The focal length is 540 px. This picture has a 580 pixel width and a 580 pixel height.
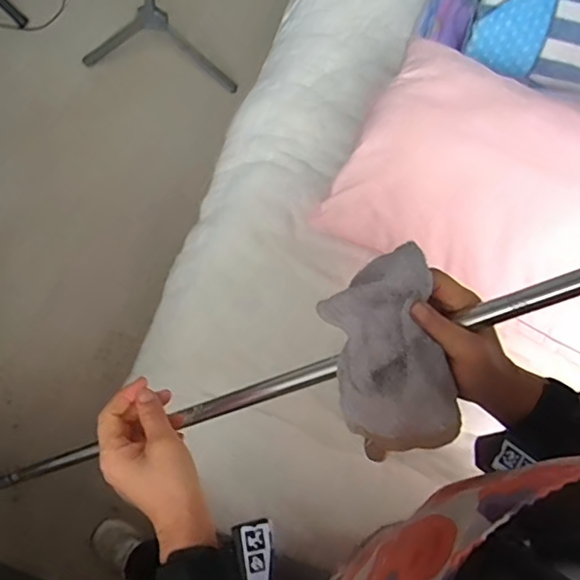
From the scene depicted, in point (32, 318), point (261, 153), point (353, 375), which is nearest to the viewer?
point (353, 375)

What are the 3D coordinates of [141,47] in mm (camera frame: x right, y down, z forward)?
(-458, -747, 1676)

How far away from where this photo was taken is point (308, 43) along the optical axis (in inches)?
41.99

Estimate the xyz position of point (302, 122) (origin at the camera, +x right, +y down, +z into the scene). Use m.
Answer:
(0.024, -0.318, 1.035)

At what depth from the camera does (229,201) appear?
3.172ft

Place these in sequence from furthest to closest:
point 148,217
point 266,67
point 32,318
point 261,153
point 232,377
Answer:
point 148,217 → point 32,318 → point 266,67 → point 261,153 → point 232,377

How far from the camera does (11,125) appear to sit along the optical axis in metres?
1.710

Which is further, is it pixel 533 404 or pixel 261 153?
pixel 261 153

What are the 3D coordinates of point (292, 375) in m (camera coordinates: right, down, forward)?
(0.002, 0.074, 0.473)

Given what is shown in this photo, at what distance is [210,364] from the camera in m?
0.864

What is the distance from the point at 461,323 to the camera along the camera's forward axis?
40.1 cm

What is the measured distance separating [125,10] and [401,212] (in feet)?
4.430

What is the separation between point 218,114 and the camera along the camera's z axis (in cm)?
161.7

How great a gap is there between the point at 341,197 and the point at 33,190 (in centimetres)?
127.5

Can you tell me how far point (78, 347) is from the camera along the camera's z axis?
4.674ft

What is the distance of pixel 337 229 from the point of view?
0.835m

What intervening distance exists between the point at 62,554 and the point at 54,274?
2.435ft

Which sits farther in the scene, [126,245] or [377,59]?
[126,245]

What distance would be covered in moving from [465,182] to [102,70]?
1341 millimetres

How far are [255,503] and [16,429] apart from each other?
2.741ft

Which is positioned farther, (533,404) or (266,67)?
(266,67)

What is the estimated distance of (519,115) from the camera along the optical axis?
0.776 metres

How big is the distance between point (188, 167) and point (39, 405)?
77.9cm
